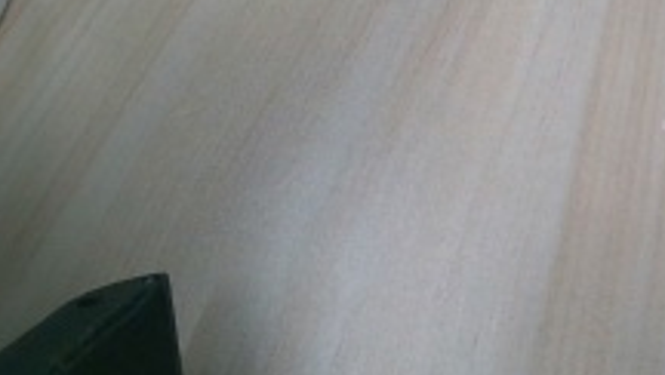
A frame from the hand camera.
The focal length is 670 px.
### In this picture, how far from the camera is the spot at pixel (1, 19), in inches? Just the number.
6

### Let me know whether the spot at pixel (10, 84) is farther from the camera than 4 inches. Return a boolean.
True

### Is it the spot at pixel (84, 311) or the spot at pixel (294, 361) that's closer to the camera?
spot at pixel (84, 311)

